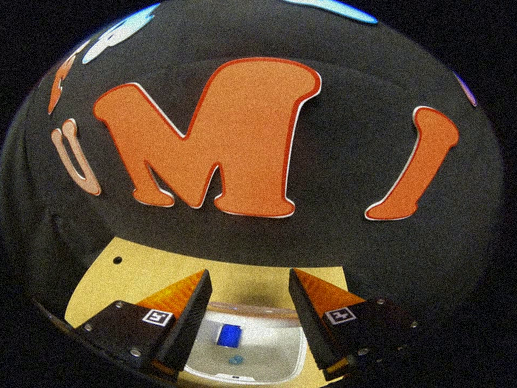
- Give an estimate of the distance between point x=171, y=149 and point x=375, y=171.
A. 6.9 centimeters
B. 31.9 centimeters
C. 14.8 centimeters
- B
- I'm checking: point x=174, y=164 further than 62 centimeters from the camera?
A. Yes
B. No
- B
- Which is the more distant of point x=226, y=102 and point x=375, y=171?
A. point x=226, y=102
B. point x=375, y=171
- B
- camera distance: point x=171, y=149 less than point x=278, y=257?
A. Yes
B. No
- A
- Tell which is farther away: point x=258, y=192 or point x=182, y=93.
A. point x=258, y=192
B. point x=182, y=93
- A
